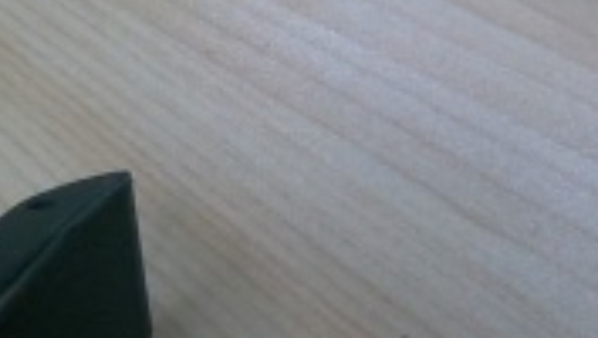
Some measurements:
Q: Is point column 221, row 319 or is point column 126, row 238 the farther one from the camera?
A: Point column 221, row 319.
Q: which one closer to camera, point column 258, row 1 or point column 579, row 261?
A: The closer one is point column 579, row 261.
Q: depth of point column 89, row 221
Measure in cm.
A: About 8 cm.
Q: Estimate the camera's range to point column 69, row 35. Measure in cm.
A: Close to 13 cm.
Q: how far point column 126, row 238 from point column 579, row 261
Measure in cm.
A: I get 6 cm.
